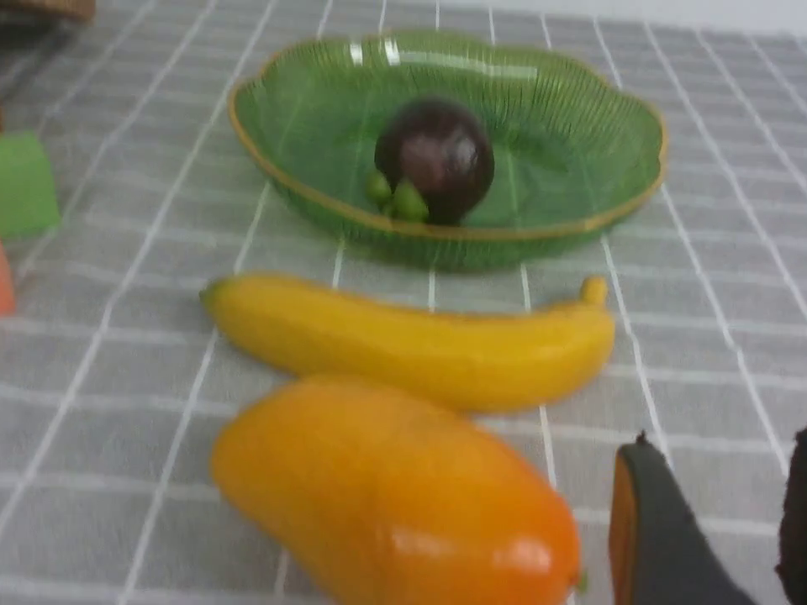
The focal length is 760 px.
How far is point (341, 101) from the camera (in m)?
0.49
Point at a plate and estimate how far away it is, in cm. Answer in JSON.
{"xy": [576, 133], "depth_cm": 48.0}
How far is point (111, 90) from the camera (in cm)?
51.7
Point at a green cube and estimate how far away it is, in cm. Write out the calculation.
Location: (7, 165)
Edges: (0, 135), (27, 235)
Apparent span = sqrt((27 - 0)**2 + (235 - 135)**2) = 104 px
Physical span ~ 4.9 cm
Depth = focal length * physical span / apparent span = 760 * 4.9 / 104 = 35.8 cm
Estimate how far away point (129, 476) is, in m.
0.28
